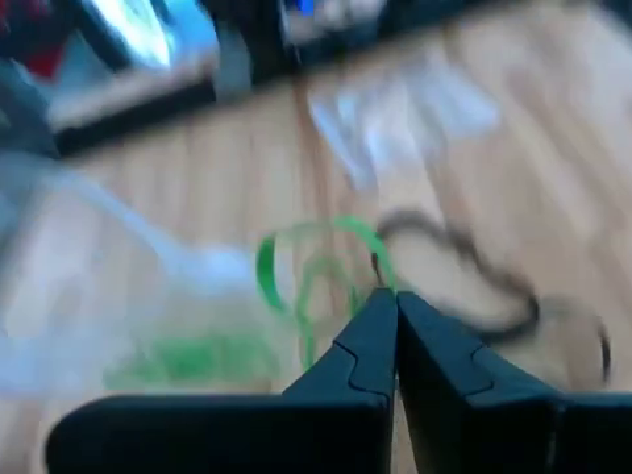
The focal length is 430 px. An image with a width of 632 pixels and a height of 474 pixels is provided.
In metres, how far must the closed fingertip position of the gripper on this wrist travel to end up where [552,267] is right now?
0.234

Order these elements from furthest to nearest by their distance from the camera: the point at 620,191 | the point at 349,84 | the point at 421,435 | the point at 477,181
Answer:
the point at 349,84
the point at 477,181
the point at 620,191
the point at 421,435

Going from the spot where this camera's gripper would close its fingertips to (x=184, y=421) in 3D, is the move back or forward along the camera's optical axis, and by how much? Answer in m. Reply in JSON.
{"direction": "back", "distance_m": 0.073}

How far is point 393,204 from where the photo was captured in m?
0.376

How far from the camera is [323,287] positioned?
0.352m

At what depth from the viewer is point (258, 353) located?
338 mm

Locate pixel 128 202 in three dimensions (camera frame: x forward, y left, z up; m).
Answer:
(0.523, 0.218, 0.041)

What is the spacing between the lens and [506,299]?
11.35 inches

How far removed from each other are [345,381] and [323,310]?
0.280 meters

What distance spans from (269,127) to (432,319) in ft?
1.505

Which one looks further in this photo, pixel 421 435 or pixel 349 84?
pixel 349 84

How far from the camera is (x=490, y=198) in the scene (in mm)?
341

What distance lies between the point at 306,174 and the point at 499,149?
0.620 feet

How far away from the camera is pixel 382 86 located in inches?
18.95

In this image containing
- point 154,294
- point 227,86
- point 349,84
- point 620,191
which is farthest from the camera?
point 227,86

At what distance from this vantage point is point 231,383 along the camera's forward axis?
1.088ft

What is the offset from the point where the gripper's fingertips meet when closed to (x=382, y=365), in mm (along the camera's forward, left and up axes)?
(-42, 11, 0)

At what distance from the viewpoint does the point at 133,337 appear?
39.5 cm

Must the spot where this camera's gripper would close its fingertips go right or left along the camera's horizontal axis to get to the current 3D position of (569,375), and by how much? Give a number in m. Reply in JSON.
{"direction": "right", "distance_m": 0.135}

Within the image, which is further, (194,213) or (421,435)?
(194,213)

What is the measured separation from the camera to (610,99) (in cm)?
35.6

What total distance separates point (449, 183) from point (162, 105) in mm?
421

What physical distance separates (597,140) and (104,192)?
54.1 centimetres

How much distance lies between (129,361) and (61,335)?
9.8 centimetres

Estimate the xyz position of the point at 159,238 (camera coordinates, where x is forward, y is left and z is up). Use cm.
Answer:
(46.4, 16.1, -0.2)

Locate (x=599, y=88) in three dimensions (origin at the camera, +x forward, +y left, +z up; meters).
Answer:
(0.367, -0.261, 0.137)

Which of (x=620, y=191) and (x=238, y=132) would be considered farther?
(x=238, y=132)
